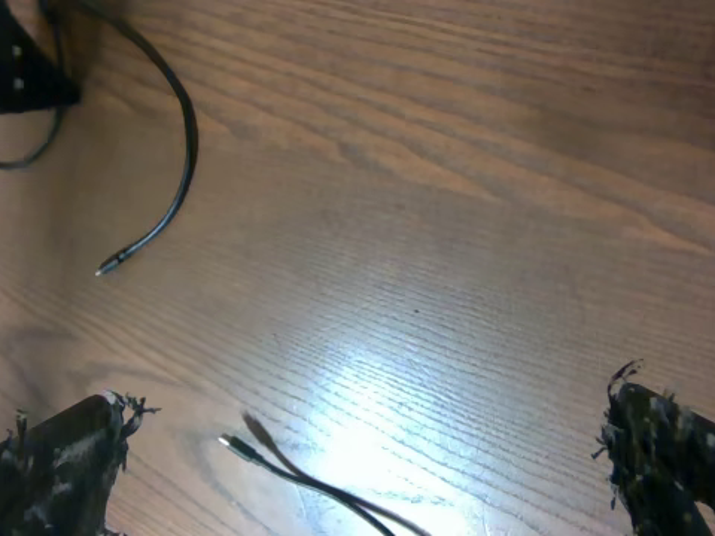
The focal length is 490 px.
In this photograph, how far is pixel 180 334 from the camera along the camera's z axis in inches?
13.61

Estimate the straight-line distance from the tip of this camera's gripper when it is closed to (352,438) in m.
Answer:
0.224

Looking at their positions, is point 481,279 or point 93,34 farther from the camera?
point 93,34

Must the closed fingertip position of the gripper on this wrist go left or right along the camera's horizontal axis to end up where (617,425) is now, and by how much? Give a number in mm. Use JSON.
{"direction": "right", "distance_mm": 50}

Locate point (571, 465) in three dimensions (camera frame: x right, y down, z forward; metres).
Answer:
(0.117, 0.108, 0.265)

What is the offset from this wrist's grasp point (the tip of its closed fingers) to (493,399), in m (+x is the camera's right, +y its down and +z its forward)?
(0.079, 0.041, 0.182)

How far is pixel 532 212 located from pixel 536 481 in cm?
15.1

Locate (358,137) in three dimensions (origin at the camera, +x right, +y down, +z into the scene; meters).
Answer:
(0.000, -0.080, 0.297)

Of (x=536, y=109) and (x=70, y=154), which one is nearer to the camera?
(x=536, y=109)

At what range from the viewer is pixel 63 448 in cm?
7.7

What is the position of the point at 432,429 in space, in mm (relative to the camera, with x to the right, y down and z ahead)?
(45, 97, 289)

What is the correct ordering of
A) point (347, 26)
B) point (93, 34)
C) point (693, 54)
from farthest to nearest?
point (93, 34)
point (347, 26)
point (693, 54)

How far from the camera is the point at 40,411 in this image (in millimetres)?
395

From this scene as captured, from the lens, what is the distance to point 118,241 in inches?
14.22

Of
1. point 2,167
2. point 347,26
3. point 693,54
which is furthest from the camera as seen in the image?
point 2,167

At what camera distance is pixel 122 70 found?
354 millimetres

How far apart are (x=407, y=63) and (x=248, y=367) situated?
22.0 cm

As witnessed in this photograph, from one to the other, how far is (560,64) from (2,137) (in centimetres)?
42.9

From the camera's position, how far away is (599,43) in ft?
0.830

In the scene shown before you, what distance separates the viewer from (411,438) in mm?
294

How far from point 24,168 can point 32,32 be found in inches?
4.32

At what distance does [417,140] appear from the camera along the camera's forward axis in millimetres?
285

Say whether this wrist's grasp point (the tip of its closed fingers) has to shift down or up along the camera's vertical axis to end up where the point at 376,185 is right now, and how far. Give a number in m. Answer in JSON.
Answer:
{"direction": "up", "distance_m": 0.085}

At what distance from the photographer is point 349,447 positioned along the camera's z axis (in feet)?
1.008

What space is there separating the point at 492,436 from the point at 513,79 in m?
0.202

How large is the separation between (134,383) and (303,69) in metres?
0.258

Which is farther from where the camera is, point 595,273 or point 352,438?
point 352,438
